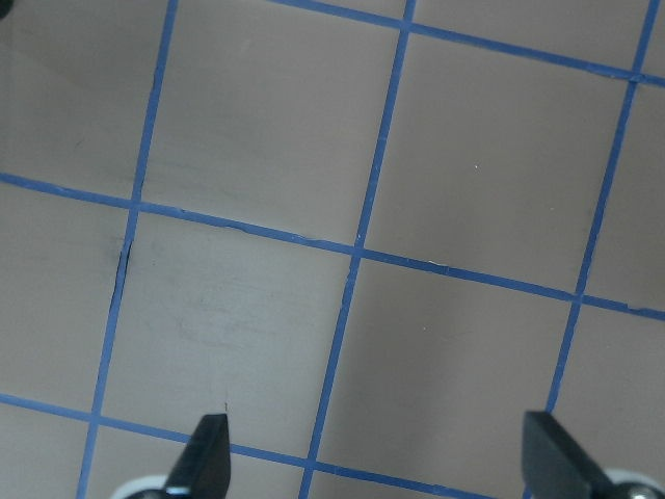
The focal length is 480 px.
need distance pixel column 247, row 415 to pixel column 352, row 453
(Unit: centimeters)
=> 12.2 centimeters
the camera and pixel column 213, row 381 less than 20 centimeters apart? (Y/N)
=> N
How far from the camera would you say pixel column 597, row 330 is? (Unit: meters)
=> 0.518 meters
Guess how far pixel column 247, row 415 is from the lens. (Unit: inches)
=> 20.6 inches
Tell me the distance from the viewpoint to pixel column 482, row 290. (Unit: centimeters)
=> 51.5 centimeters
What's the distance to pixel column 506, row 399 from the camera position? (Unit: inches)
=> 20.6 inches
